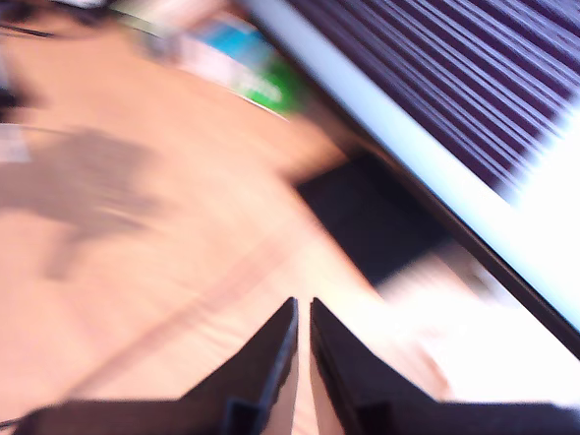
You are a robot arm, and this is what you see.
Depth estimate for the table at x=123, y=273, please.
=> About 17.7in
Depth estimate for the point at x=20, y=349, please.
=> About 15.7in
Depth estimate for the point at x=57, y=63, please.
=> About 24.9in
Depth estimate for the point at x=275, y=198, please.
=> About 20.5in
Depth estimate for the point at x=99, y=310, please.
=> About 16.8in
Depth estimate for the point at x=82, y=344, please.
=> About 16.0in
